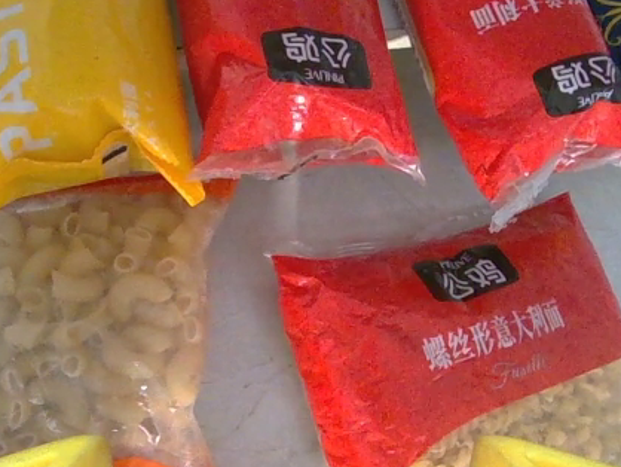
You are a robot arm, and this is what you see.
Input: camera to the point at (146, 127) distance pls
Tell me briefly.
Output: Depth: 0.183 m.
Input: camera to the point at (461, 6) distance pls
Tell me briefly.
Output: Depth: 0.234 m.
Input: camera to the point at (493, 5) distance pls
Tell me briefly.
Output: Depth: 0.231 m.
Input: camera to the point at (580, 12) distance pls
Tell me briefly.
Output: Depth: 0.231 m.
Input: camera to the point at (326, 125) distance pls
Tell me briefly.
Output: Depth: 0.196 m.
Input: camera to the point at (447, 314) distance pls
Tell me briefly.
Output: Depth: 0.243 m.
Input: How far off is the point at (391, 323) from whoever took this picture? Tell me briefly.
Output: Somewhere near 0.238 m.
